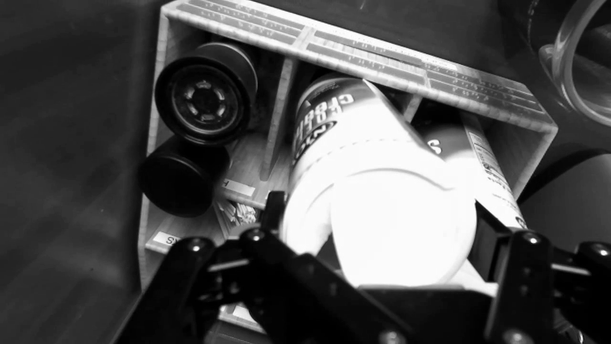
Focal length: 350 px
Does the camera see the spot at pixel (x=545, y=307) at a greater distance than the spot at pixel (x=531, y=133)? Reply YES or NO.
NO.

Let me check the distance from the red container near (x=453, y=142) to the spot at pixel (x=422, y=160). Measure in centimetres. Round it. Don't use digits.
Thirteen centimetres.

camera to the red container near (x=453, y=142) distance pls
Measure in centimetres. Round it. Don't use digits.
Twenty-five centimetres.

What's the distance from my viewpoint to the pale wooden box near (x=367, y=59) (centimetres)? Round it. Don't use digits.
Twenty-seven centimetres.

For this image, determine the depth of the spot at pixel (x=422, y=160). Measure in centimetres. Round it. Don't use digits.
Fourteen centimetres.

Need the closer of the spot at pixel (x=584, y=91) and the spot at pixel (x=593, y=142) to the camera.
The spot at pixel (x=584, y=91).

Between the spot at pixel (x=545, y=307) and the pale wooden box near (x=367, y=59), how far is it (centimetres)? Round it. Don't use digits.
Twenty-two centimetres.

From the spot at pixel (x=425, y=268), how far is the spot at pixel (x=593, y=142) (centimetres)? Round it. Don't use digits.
Thirty centimetres.

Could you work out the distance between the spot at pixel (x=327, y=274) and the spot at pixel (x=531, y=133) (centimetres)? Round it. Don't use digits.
Twenty-four centimetres.

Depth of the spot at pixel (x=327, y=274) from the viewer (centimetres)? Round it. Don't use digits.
Nine centimetres.

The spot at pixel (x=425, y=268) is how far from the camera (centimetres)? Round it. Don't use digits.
Fourteen centimetres.

